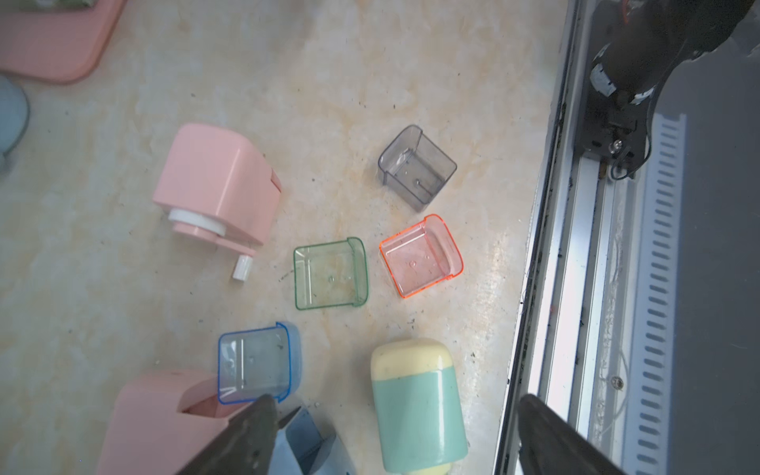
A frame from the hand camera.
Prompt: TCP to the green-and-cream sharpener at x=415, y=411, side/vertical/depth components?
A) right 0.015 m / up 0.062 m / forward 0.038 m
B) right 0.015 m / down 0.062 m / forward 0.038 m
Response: B

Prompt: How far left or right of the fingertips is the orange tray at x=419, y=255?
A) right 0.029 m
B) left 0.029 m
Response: A

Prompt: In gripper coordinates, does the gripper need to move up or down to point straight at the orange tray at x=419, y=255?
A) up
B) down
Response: B

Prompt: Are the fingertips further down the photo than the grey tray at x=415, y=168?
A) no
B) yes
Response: B

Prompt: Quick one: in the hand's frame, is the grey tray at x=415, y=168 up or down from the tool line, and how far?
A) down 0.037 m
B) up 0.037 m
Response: B

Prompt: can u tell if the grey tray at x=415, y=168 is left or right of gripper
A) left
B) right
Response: B

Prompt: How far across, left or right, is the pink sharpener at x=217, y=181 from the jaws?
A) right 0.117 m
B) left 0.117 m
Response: B

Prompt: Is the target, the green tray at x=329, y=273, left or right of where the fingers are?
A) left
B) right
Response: A

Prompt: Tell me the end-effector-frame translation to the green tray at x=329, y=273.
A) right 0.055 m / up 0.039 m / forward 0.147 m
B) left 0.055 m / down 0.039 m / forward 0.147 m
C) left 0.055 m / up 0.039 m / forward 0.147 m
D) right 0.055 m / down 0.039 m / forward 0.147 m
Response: B

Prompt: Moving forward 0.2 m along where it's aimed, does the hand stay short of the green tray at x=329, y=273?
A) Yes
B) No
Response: B

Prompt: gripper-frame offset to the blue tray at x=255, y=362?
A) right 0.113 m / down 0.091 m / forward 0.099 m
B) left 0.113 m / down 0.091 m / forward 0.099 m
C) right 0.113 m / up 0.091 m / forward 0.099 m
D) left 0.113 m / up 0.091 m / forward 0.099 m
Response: B

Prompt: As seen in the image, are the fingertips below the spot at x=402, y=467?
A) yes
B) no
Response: B

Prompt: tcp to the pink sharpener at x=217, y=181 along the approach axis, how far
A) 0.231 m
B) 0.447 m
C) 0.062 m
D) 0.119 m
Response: D

